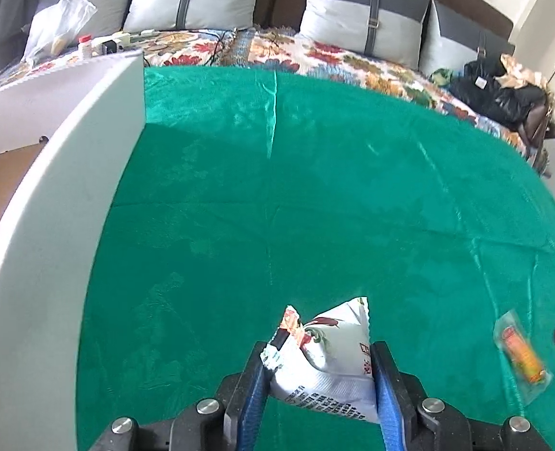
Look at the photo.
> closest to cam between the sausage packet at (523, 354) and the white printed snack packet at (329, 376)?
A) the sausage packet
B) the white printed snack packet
B)
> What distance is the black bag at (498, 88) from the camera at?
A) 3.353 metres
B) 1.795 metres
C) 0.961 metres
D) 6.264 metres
C)
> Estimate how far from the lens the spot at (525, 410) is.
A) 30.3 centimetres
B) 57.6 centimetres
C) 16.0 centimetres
C)
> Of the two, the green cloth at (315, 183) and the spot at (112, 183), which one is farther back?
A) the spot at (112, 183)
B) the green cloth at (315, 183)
B)
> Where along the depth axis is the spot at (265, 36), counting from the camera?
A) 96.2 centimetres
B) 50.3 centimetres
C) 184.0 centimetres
A)
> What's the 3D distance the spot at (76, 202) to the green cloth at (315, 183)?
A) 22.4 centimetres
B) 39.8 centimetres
A)
